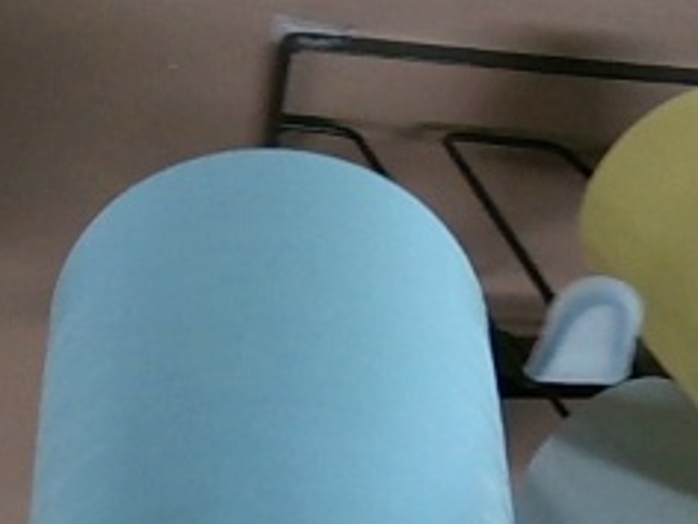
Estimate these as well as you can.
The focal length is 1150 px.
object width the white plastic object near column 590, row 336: 22 millimetres
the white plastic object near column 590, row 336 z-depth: 269 millimetres
